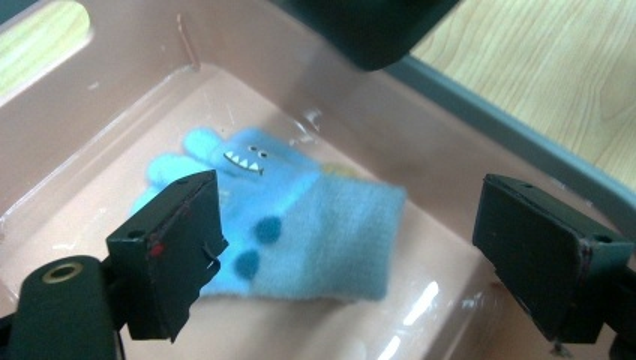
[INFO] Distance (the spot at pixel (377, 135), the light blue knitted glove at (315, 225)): 2.2 inches
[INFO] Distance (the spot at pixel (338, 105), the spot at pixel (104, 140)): 5.8 inches
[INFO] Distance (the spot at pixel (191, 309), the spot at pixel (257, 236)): 2.2 inches
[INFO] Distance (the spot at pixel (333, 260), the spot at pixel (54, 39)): 10.1 inches
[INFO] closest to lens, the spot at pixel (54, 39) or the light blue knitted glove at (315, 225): the light blue knitted glove at (315, 225)
